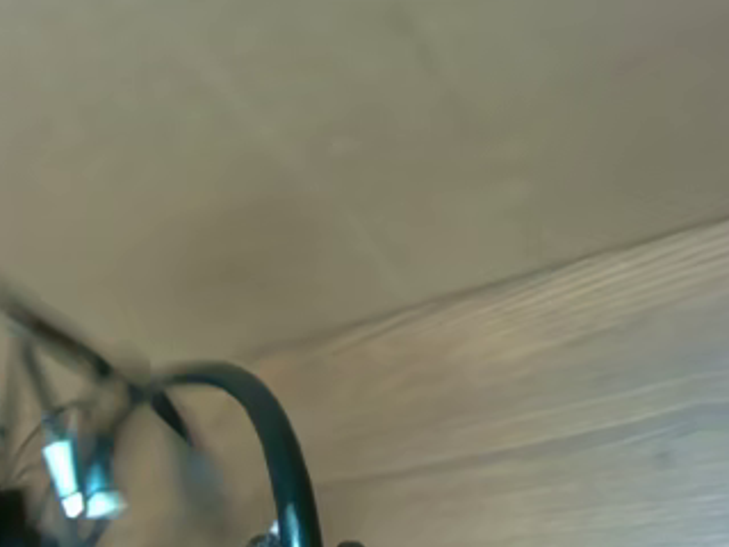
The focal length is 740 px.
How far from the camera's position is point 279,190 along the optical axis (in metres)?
0.61

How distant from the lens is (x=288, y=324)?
773 mm

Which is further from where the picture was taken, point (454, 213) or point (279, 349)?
point (279, 349)

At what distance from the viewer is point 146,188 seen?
61.3cm

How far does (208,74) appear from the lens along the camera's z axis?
1.692 feet

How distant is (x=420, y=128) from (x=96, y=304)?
40.9cm

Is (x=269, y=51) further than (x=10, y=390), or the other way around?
(x=10, y=390)

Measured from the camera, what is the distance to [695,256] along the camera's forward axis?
0.61m

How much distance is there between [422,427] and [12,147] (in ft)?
1.37

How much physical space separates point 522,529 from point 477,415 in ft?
0.35

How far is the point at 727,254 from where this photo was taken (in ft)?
1.96

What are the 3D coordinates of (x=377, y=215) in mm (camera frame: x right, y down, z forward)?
(10, -48, 629)

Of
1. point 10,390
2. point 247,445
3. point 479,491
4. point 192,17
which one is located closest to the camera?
point 192,17

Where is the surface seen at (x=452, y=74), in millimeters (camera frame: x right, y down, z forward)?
(59, -135, 510)

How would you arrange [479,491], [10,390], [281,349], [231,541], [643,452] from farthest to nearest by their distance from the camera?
[10,390] > [281,349] > [231,541] > [479,491] > [643,452]

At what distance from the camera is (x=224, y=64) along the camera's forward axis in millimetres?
508

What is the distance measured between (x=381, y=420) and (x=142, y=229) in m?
0.28

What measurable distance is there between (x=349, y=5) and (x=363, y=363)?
0.37 m

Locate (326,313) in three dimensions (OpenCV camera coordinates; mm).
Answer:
(-39, 41, 753)

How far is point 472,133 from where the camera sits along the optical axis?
552 mm

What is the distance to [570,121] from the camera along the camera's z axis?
54.0cm

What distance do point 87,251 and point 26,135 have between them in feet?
0.48

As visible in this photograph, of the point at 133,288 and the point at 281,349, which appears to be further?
the point at 281,349
